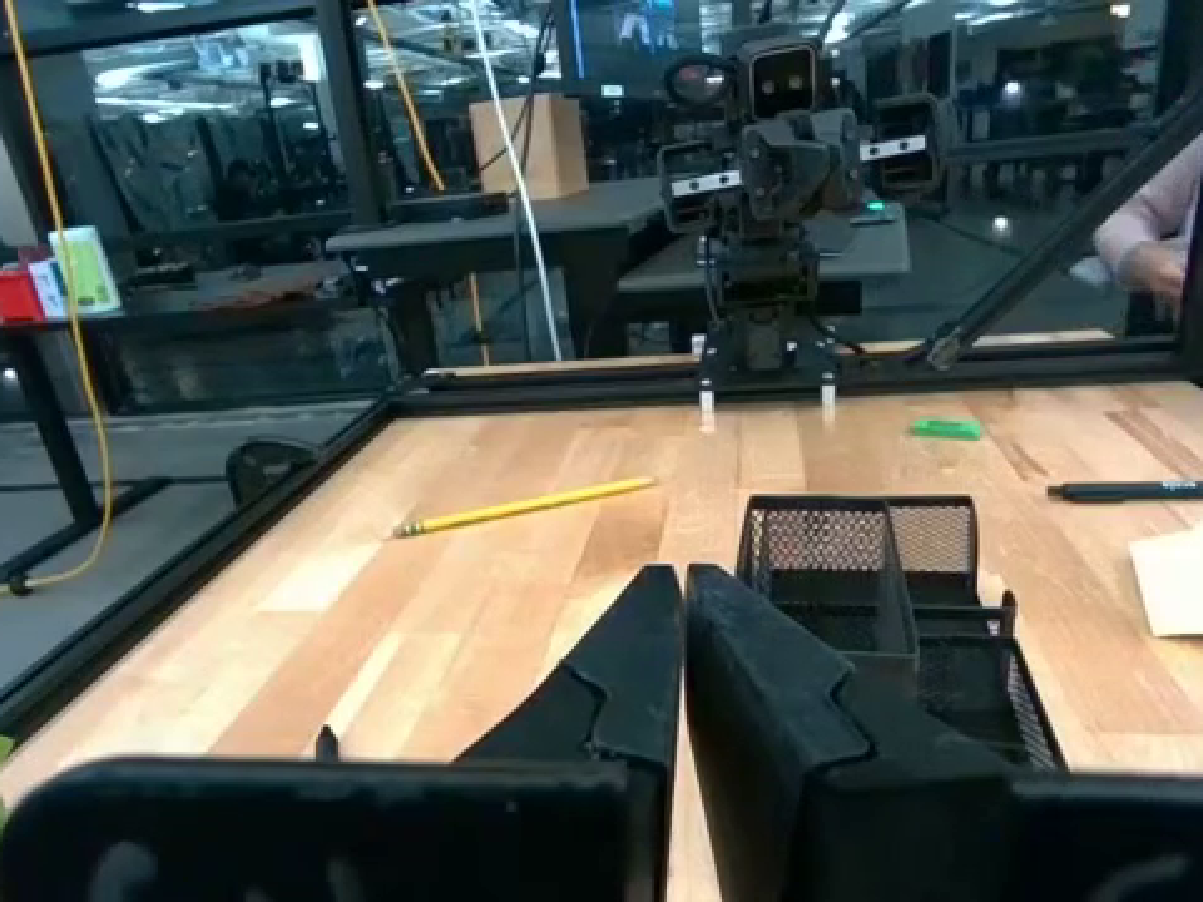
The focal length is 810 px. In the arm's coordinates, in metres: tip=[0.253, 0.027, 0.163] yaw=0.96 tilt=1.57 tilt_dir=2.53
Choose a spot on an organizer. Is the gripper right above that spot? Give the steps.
Organizer: at (858, 562)
Where the gripper would land: below the image
Error right in the image ≈ 0.081 m
Error up in the image ≈ 0.198 m
Image right, in the arm's axes = (cos(yaw), sin(yaw)) = (cos(0.96), sin(0.96)) = (0.574, 0.819)
Image up, in the arm's axes = (-sin(yaw), cos(yaw)) = (-0.819, 0.574)
Move = error right × image right + error up × image up = 0.081 × (0.574, 0.819) + 0.198 × (-0.819, 0.574) = (-0.116, 0.180) m
New position = tip + move = (0.253, 0.027) + (-0.116, 0.180) = (0.137, 0.207) m
Distance to move = √((-0.116)² + 0.180²) = 0.214 m
Lined up (within 0.02 m)? 0.214 ≥ 0.02, so no
